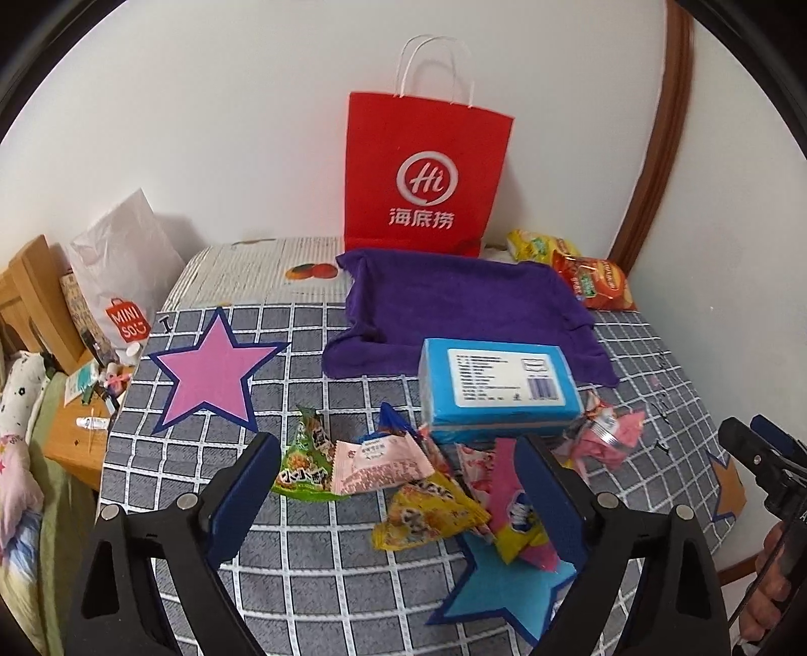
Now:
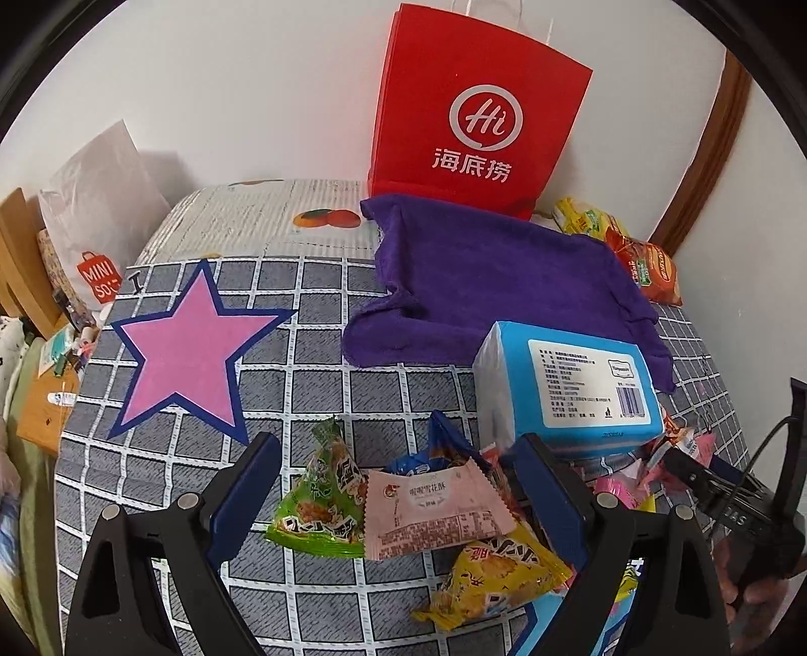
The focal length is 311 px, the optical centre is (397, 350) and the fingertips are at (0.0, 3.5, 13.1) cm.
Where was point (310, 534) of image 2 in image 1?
[298, 484]
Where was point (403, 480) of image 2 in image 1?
[359, 446]
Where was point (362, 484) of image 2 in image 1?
[331, 448]
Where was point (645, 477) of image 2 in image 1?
[574, 452]
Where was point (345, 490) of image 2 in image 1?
[319, 448]
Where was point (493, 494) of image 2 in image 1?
[420, 454]
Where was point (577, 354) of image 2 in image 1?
[491, 356]
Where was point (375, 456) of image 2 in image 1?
[344, 437]
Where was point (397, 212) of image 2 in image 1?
[363, 263]
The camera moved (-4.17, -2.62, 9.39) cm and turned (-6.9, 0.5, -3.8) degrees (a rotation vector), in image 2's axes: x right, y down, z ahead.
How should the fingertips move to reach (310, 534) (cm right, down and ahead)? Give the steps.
Match in image 1: (298, 484)
Lens distortion: too large to triangulate
Depth by eye ≈ 14.1 cm
Right of the camera ≈ -4.7 cm
Down from the camera ≈ 9.9 cm
Offset = (right, down, depth) - fingertips = (-4.7, 9.9, 14.1) - (0.0, 3.5, 13.1) = (-4.7, 6.4, 1.0) cm
Is that point where the fingertips would close? no
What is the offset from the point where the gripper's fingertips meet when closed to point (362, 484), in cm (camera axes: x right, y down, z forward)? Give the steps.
Match in image 1: (331, 448)
Lens distortion: small
With the camera's turn undone = (331, 448) rotated by (6.9, -0.5, 3.8) degrees = (325, 404)
Disparity in y = 404 - 484 = -80 px
Pixels from centre = 404 - 350 = 54 px
Depth = (focal length · move down - pixels from centre · move ahead) / disparity = (311 · (-2.62) - 54 · 9.39) / (-80) = (-814.82 - 507.06) / (-80) = -1321.88 / (-80) = 16.5 cm
Right of the camera ≈ -2.0 cm
Down from the camera ≈ 7.6 cm
Offset = (right, down, depth) - fingertips = (-2.0, 7.6, 16.5) - (0.0, 3.5, 13.1) = (-2.0, 4.1, 3.4) cm
Is that point where the fingertips would close? no
